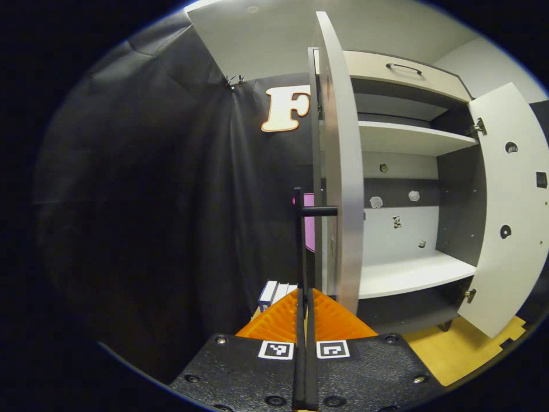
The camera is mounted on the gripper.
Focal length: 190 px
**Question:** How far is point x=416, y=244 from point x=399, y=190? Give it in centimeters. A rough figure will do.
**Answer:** I'd say 26 cm.

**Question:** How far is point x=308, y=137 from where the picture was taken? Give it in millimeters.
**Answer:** Maybe 764 mm.

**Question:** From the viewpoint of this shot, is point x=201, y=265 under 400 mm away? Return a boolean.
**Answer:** False

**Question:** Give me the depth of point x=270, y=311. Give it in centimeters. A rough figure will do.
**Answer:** I'd estimate 10 cm.

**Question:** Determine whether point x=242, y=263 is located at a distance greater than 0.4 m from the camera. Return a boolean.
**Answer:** True

